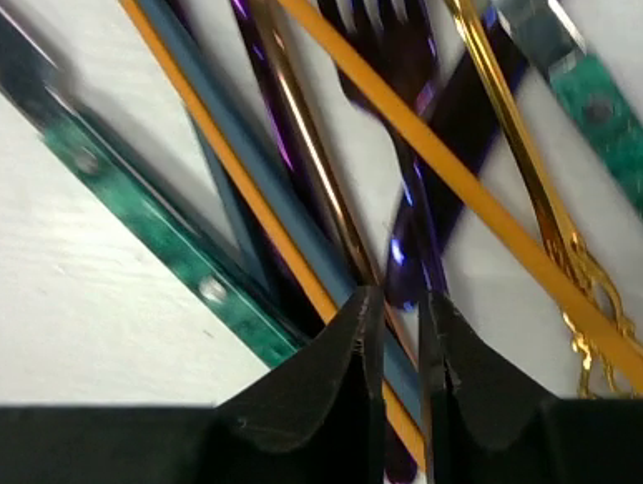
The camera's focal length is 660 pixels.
[INFO] farther from lens, the spot at x=500, y=313 or the spot at x=567, y=49: The spot at x=500, y=313
[INFO] lens-to-spot at x=2, y=293 distance: 20.4 cm
[INFO] depth difference (the spot at x=27, y=65 farther than the spot at x=514, y=69): 2.8 cm
[INFO] estimated depth of the spot at x=489, y=414: 7.4 cm
[INFO] measured distance the spot at x=514, y=69 to the spot at x=489, y=414: 9.5 cm
[INFO] the spot at x=620, y=133 distance from lens: 14.1 cm
[INFO] distance between the spot at x=620, y=133 and the spot at x=2, y=293: 17.7 cm
